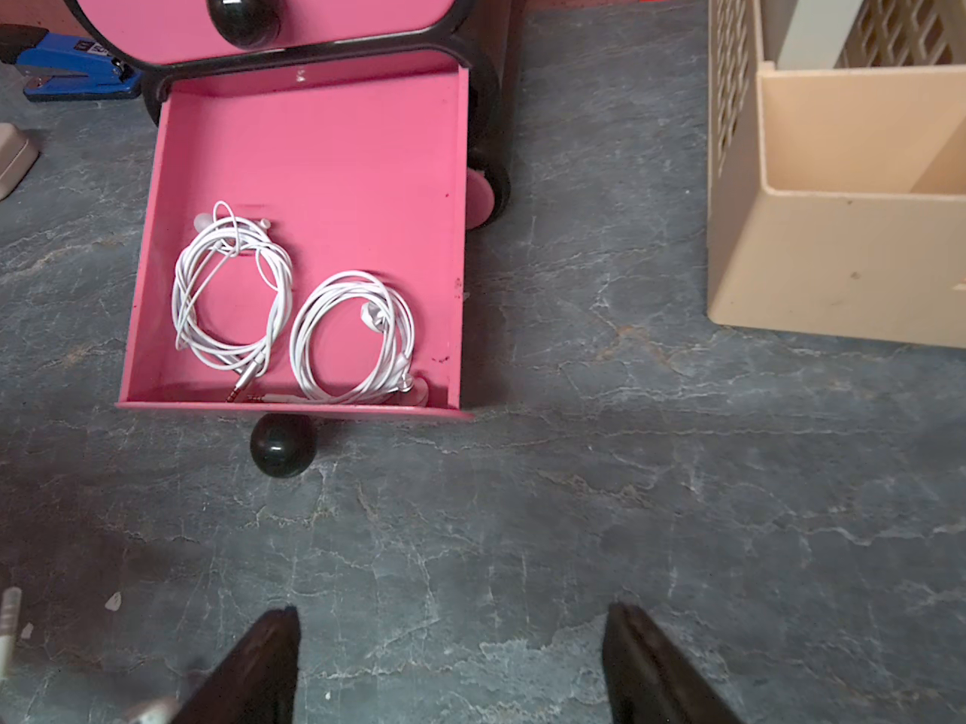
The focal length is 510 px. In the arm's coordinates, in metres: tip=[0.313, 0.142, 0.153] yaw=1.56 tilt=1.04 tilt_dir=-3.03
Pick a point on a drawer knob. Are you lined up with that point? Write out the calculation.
Drawer knob: pixel (280, 444)
Going straight down, the gripper lands at: (517, 671)
Gap right in the picture ≈ -0.095 m
Gap up in the picture ≈ 0.080 m
Picture right, in the arm's axes = (cos(yaw), sin(yaw)) = (cos(1.56), sin(1.56)) = (0.011, 1.000)
Picture up, in the arm's axes = (-sin(yaw), cos(yaw)) = (-1.000, 0.011)
Move = gap right · picture right + gap up · picture up = -0.095 · (0.011, 1.000) + 0.080 · (-1.000, 0.011) = (-0.081, -0.094) m
Goal = tip + move = (0.313, 0.142) + (-0.081, -0.094) = (0.232, 0.048) m
Length of the move = √((-0.081)² + (-0.094)²) = 0.124 m
Lined up (within 0.02 m)? 0.124 ≥ 0.02, so no
